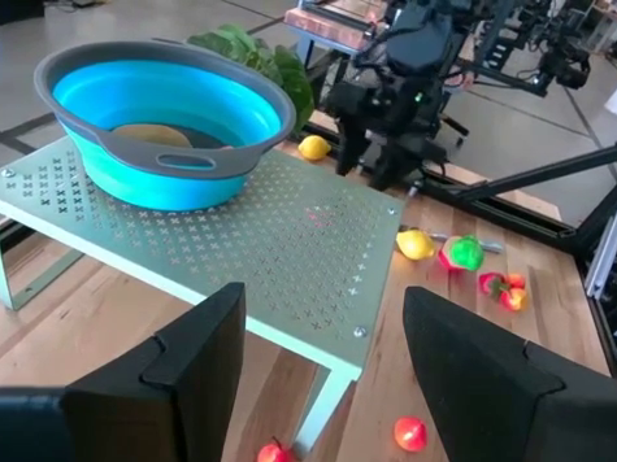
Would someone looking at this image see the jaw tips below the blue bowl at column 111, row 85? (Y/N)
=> Y
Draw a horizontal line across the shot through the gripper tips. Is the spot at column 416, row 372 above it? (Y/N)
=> N
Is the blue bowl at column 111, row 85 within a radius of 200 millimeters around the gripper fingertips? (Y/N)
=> N
